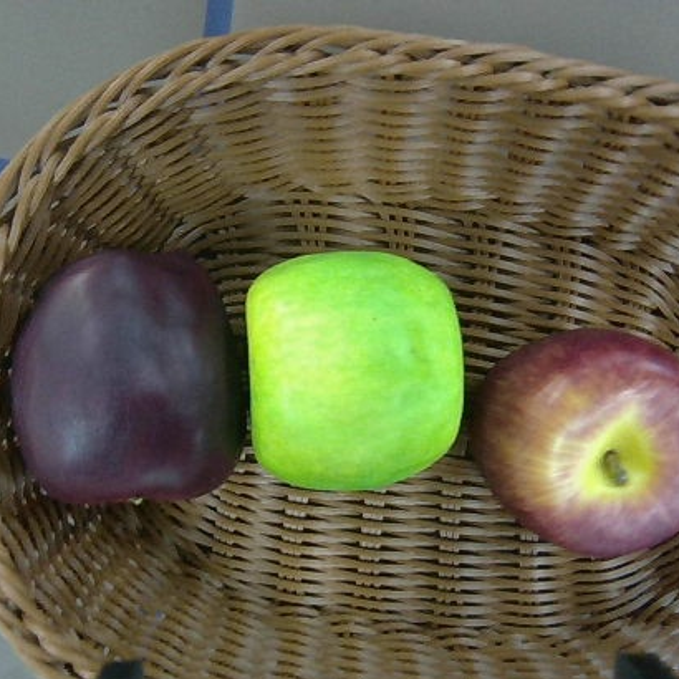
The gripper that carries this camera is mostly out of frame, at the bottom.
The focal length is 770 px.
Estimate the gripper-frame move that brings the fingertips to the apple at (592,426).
2.9 in right, then 1.6 in up, then 3.3 in forward
